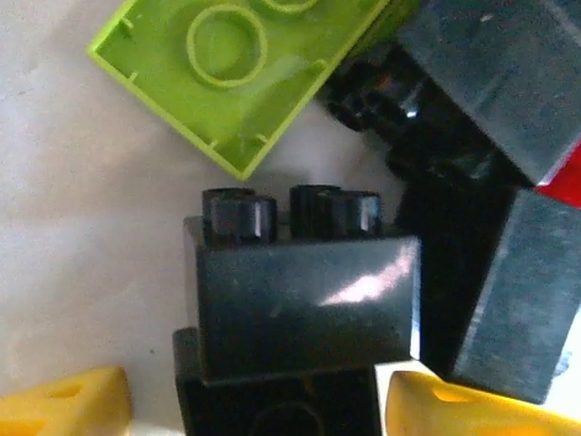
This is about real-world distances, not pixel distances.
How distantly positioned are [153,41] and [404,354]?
6.2 cm

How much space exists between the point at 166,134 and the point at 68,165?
0.061 feet

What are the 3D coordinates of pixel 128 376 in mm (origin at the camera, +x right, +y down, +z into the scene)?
(-32, 31, 93)

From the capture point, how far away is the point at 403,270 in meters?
0.069

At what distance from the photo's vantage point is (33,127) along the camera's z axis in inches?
3.24

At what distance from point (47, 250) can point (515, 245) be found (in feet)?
0.258

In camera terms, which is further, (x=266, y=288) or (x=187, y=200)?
(x=187, y=200)

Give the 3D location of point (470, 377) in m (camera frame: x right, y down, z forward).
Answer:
(0.027, 0.024, 0.075)

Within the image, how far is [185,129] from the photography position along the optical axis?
0.076m

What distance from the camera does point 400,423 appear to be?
84 millimetres

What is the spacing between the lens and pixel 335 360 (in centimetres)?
6.8

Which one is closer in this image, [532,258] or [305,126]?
[532,258]

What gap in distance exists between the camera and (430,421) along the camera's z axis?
2.84 inches

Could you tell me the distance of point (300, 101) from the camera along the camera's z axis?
0.080 meters

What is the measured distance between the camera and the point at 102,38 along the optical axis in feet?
0.233

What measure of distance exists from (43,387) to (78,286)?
0.019 meters
